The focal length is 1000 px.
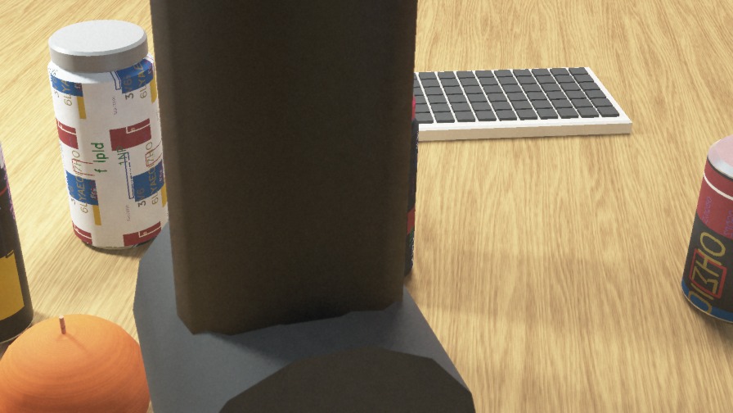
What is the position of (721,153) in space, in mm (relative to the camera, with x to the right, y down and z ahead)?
(225, -34, 636)

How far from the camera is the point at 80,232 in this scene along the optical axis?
0.73m

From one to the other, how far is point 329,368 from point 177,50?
10.4 centimetres

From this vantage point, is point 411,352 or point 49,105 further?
point 49,105

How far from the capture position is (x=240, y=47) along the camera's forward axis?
0.27 meters

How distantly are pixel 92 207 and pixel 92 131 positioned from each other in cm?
6.1

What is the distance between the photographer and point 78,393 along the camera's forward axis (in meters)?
0.50

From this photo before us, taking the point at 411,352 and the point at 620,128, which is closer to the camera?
the point at 411,352

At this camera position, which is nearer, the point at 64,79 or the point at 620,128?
the point at 64,79

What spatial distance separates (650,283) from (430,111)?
0.29 meters

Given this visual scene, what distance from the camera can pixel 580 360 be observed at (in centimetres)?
62.9

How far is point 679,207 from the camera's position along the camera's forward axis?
796 millimetres

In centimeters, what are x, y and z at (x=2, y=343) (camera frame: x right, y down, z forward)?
(-23.0, 8.7, 63.3)

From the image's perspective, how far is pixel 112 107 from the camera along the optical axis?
2.205 ft

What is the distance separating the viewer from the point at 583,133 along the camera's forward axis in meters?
0.90

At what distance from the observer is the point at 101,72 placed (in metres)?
0.66

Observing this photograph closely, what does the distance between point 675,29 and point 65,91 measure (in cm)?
74.6
